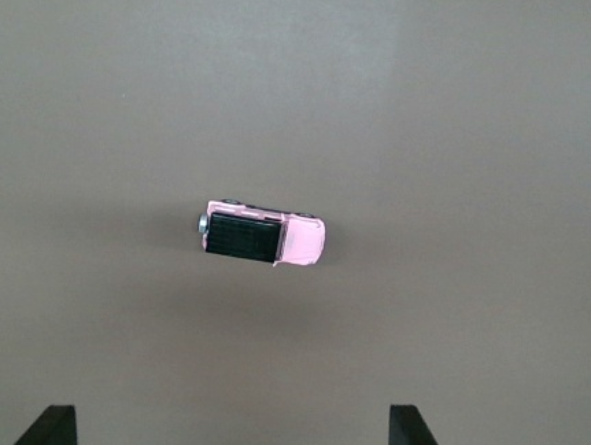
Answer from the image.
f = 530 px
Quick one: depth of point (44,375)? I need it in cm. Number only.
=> 59.1
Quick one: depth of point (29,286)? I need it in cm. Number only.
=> 57.1
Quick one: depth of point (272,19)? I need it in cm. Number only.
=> 53.8
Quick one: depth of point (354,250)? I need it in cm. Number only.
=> 59.3
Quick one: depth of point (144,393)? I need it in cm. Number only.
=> 60.5
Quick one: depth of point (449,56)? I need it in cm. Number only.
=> 56.0
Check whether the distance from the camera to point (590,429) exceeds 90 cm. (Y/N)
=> N
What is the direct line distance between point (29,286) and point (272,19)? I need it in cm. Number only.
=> 38.8
